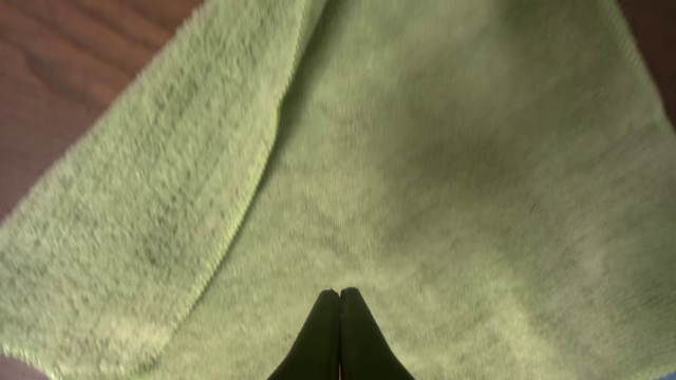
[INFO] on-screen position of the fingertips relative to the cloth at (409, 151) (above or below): below
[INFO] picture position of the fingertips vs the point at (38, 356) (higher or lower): higher
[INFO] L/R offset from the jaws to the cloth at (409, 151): right 3.3 cm
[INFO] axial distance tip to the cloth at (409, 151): 7.7 cm
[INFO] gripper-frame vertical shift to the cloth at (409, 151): up 2.2 cm
